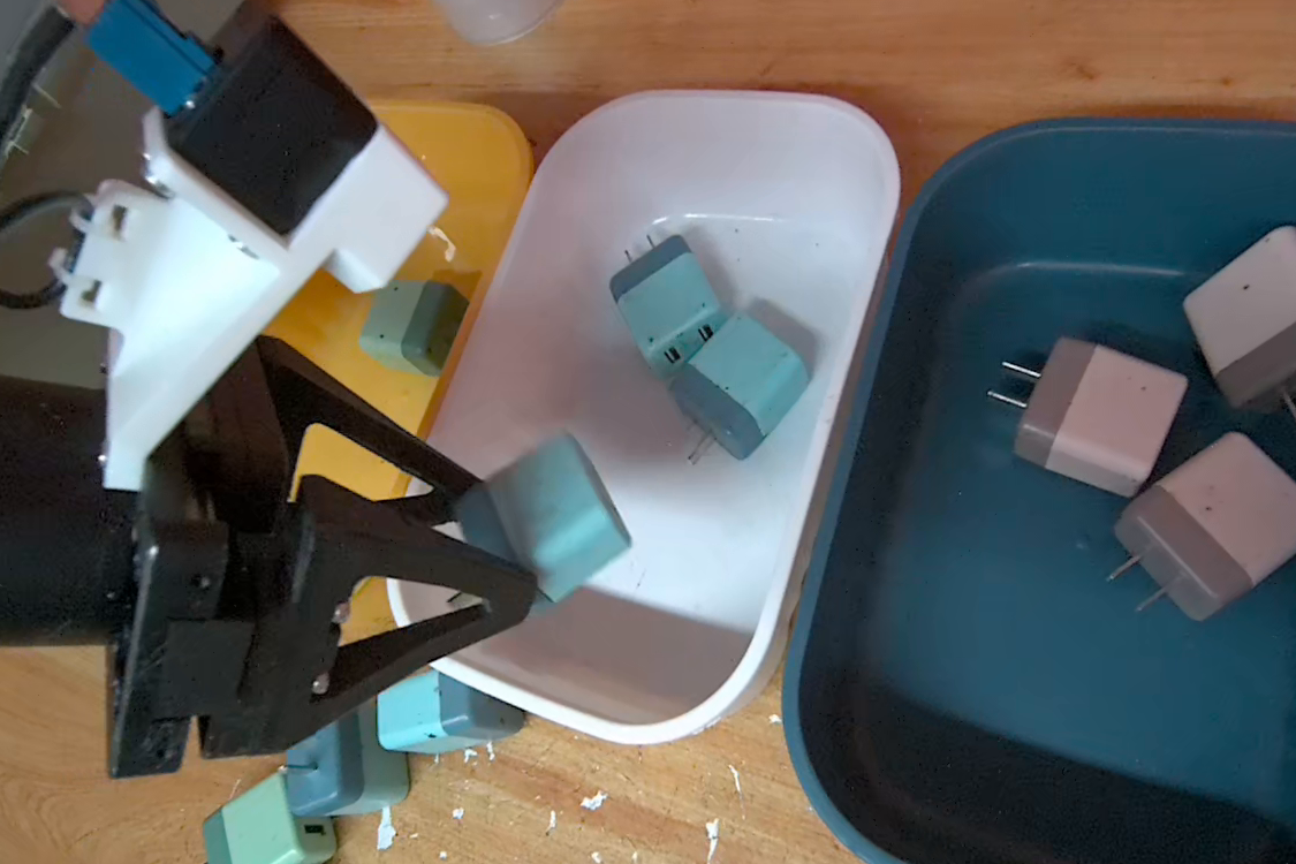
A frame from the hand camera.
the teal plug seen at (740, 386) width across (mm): 44
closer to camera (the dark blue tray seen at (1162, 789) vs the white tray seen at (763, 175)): dark blue tray
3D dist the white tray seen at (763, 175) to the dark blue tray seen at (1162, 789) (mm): 283
